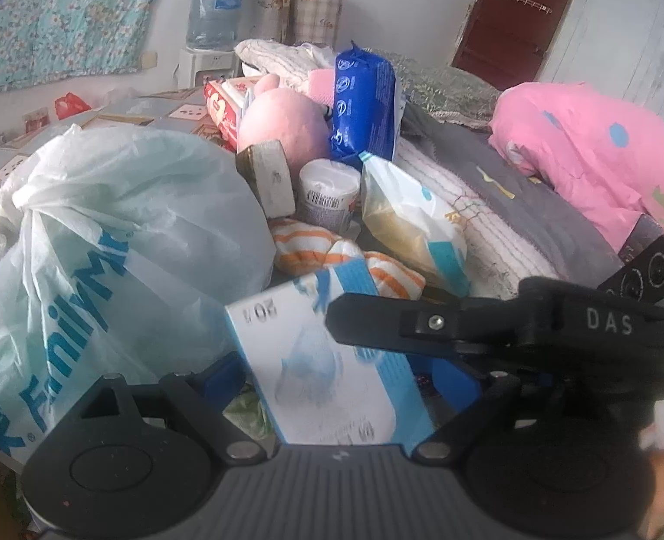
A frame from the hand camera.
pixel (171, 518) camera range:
4 cm
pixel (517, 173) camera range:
46 cm
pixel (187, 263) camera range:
14 cm
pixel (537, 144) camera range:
45 cm
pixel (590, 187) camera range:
45 cm
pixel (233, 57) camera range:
136 cm
